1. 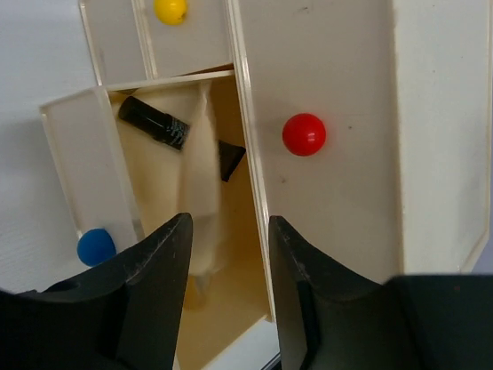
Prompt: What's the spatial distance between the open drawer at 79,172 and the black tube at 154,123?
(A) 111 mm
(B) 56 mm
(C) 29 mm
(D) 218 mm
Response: B

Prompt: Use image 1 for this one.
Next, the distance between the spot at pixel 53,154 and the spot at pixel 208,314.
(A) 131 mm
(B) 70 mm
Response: A

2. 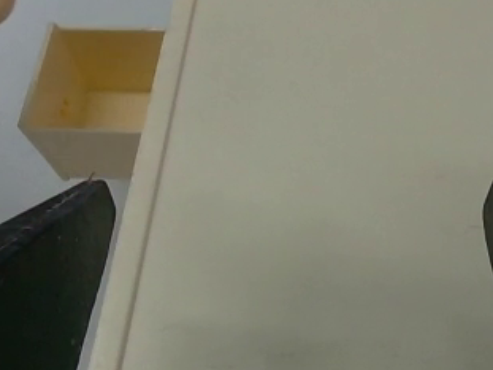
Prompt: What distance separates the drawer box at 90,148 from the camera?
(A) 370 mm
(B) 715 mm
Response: A

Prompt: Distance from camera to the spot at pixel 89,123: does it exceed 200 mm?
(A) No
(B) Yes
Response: B

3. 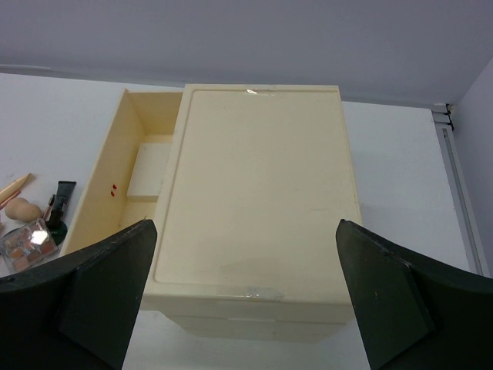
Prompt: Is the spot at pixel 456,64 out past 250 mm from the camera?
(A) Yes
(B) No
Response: A

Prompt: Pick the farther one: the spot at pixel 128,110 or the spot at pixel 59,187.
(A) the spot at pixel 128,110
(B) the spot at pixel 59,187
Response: B

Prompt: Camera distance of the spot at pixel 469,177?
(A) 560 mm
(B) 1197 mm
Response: A

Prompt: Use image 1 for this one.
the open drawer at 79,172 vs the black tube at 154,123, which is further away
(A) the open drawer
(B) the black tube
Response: B

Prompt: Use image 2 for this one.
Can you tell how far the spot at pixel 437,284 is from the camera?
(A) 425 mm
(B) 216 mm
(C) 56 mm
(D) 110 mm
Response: B

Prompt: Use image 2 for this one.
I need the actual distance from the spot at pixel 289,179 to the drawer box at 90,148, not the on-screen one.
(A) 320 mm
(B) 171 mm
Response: B

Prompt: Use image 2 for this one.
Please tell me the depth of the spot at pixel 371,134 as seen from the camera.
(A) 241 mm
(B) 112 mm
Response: A

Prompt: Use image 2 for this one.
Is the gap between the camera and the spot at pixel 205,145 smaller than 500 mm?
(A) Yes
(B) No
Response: A

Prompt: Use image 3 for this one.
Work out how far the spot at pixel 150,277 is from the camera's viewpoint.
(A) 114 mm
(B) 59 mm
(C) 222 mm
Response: C

